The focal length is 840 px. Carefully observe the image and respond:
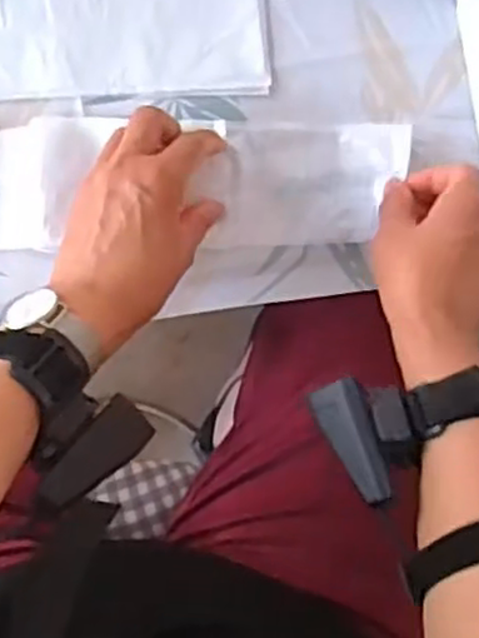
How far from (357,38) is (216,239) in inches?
6.73

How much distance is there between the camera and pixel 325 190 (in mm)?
577

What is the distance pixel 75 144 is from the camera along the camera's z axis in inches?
21.40

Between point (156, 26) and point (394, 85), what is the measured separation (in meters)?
0.17

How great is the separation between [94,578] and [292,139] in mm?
312

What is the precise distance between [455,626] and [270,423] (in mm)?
240

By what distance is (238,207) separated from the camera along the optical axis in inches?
22.28

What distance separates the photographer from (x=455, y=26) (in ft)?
1.95

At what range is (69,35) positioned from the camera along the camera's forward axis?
546 mm

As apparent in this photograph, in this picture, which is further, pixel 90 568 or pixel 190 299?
pixel 190 299

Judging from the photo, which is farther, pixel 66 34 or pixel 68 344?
pixel 66 34

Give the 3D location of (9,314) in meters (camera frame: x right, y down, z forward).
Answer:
(-0.120, -0.002, 0.435)

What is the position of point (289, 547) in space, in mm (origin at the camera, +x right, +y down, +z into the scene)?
(32, 148, 554)

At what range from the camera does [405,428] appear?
1.445ft

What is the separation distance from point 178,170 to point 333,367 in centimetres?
19.5

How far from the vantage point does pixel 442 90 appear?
0.59 m

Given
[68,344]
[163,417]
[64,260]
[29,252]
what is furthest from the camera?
[163,417]

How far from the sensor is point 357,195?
1.891 ft

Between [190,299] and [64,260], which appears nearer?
[64,260]

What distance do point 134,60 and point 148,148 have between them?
9.1 cm

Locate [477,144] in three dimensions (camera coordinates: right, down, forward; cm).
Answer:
(16.3, -12.1, 59.0)

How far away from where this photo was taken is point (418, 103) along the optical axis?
588 millimetres

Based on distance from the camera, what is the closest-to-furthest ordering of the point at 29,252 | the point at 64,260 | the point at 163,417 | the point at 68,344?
the point at 68,344 < the point at 64,260 < the point at 29,252 < the point at 163,417
